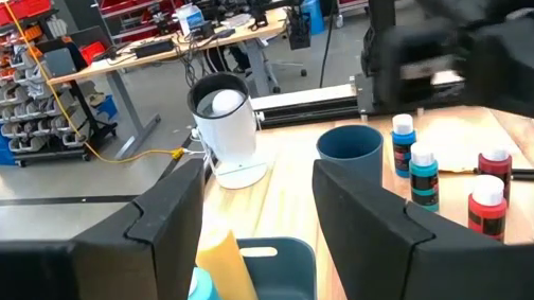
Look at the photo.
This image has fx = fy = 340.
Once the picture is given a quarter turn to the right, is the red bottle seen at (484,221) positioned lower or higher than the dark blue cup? lower
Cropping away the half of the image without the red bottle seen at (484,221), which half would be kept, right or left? right
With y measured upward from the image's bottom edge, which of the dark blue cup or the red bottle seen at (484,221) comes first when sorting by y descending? the dark blue cup
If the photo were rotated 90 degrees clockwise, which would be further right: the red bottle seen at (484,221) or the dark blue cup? the dark blue cup
